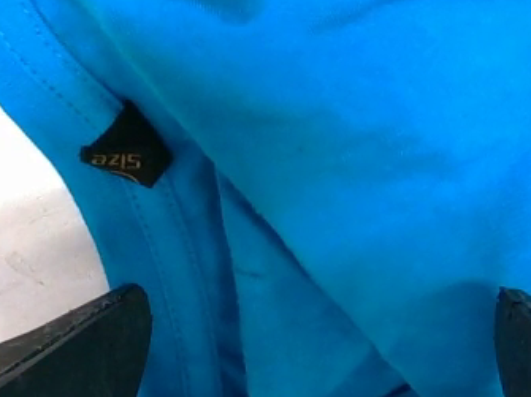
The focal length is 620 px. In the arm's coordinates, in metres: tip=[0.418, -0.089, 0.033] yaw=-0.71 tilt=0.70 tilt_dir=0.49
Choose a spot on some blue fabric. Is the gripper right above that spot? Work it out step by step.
Blue fabric: pixel (436, 76)
Spot straight below the gripper: (319, 301)
Error right in the picture ≈ 0.027 m
Error up in the picture ≈ 0.052 m
Picture right, in the arm's axes = (cos(yaw), sin(yaw)) = (cos(-0.71), sin(-0.71)) = (0.758, -0.652)
Picture up, in the arm's axes = (-sin(yaw), cos(yaw)) = (0.652, 0.758)
Move = error right × picture right + error up × picture up = 0.027 × (0.758, -0.652) + 0.052 × (0.652, 0.758) = (0.054, 0.022) m
New position = tip + move = (0.418, -0.089) + (0.054, 0.022) = (0.472, -0.067) m
Distance to move = √(0.054² + 0.022²) = 0.058 m
Lined up (within 0.02 m)? 0.058 ≥ 0.02, so no
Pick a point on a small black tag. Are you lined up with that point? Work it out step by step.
Small black tag: pixel (129, 151)
Spot straight below the gripper: (319, 301)
Error right in the picture ≈ -0.041 m
Error up in the picture ≈ 0.036 m
Picture right, in the arm's axes = (cos(yaw), sin(yaw)) = (cos(-0.71), sin(-0.71)) = (0.758, -0.652)
Picture up, in the arm's axes = (-sin(yaw), cos(yaw)) = (0.652, 0.758)
Move = error right × picture right + error up × picture up = -0.041 × (0.758, -0.652) + 0.036 × (0.652, 0.758) = (-0.008, 0.054) m
New position = tip + move = (0.418, -0.089) + (-0.008, 0.054) = (0.410, -0.035) m
Distance to move = √((-0.008)² + 0.054²) = 0.055 m
Lined up (within 0.02 m)? 0.055 ≥ 0.02, so no
